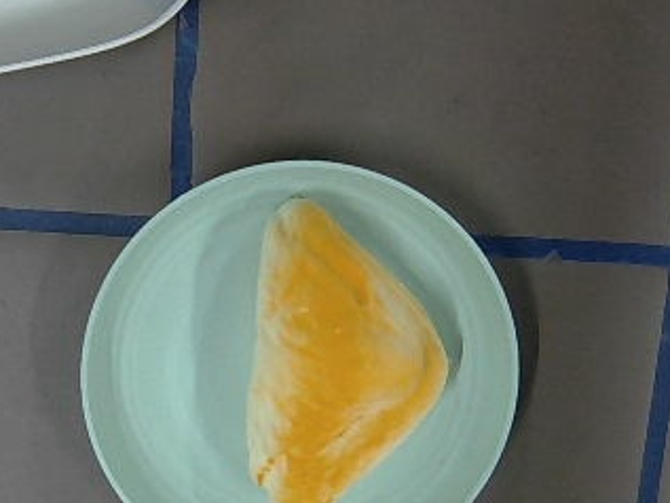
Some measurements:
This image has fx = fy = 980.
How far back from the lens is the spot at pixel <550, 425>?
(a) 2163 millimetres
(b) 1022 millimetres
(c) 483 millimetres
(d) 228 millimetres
(c)
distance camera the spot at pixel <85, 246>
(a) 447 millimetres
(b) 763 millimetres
(a)
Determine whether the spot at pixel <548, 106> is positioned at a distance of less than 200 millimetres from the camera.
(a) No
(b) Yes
(a)
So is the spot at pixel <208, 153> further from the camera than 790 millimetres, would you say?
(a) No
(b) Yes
(a)
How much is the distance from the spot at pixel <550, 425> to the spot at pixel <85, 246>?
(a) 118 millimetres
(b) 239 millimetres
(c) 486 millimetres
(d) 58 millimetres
(b)
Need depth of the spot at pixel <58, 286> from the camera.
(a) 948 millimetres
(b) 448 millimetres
(b)
